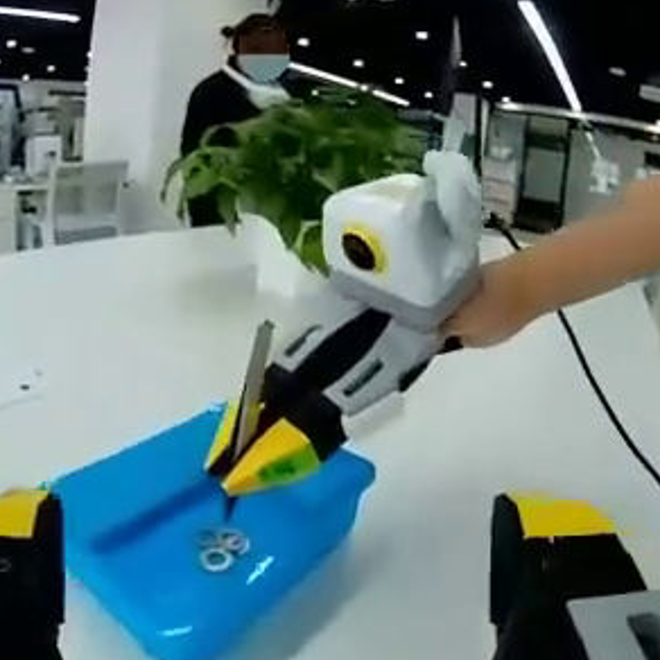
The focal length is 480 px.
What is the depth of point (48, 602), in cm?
7.1
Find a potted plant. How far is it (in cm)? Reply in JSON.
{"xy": [272, 168], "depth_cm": 66.1}
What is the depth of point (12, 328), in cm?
54.7
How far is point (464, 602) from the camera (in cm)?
21.5
